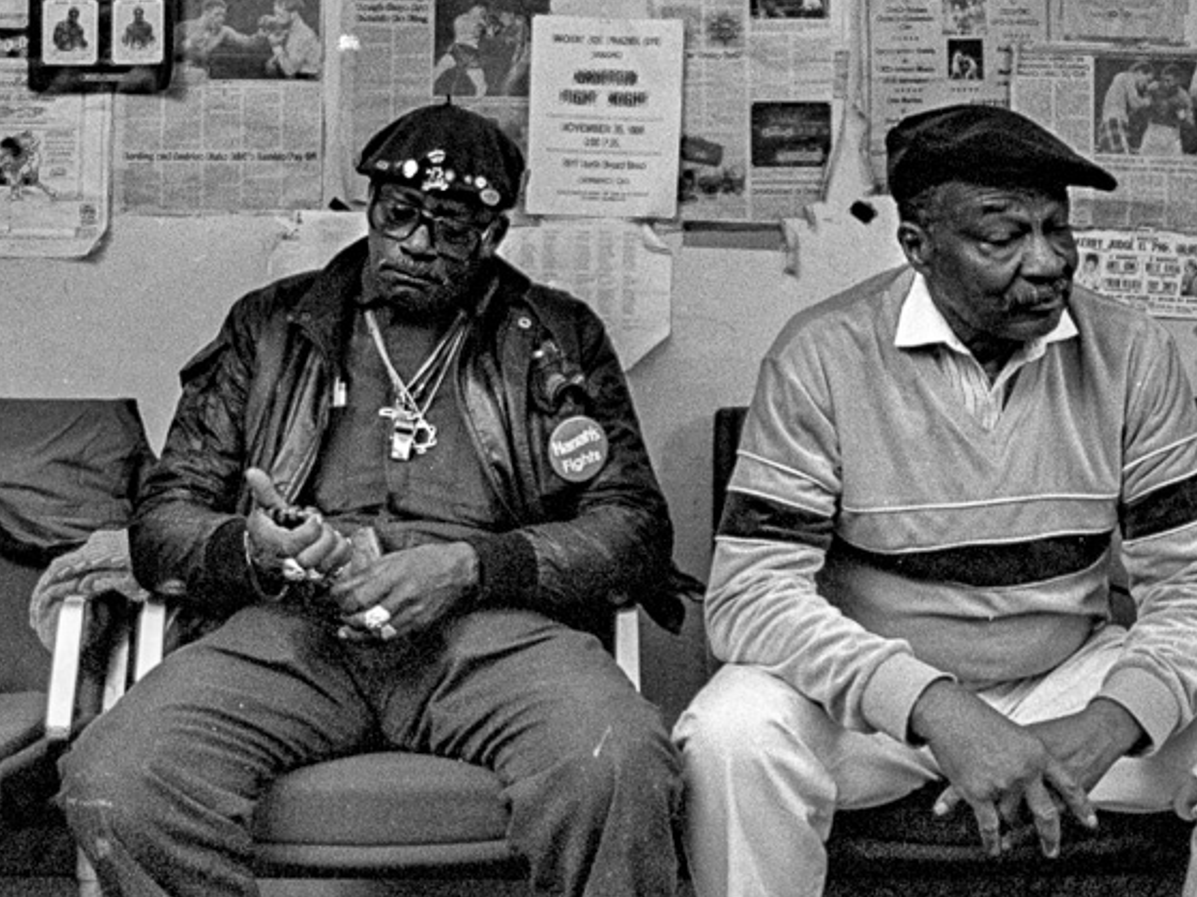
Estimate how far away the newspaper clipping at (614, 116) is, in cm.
349.6
